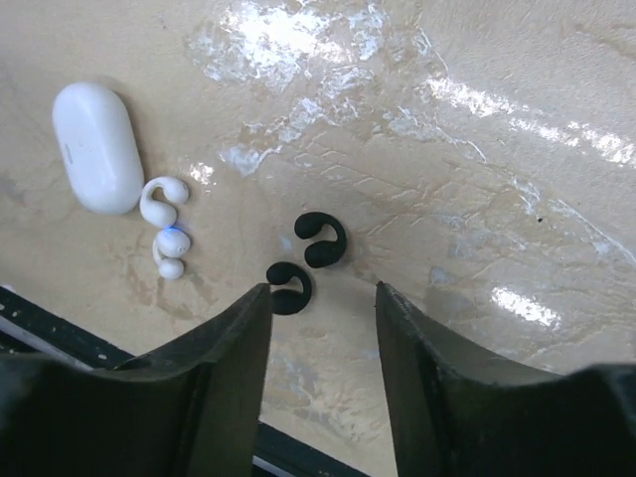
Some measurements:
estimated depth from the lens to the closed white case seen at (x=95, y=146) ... 18.9 centimeters
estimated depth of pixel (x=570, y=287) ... 16.8 centimeters
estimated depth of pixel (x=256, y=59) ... 18.1 centimeters
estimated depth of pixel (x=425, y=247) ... 18.0 centimeters
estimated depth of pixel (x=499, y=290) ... 17.6 centimeters
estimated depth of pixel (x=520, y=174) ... 16.3 centimeters
